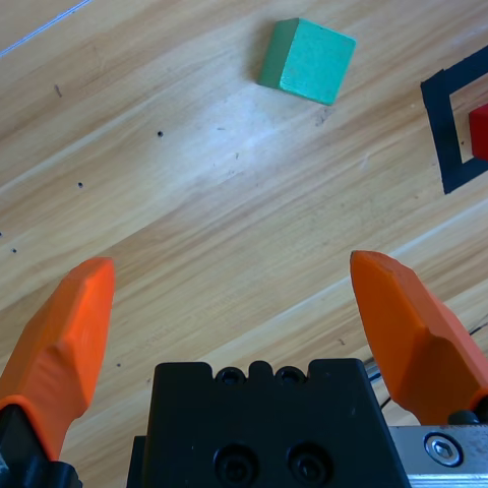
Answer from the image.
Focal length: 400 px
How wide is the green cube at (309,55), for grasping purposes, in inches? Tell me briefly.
To fit around the green cube at (309,55), the fingers should spread 2.1 in.

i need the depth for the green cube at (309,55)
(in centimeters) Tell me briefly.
The green cube at (309,55) is at a depth of 23.6 cm.

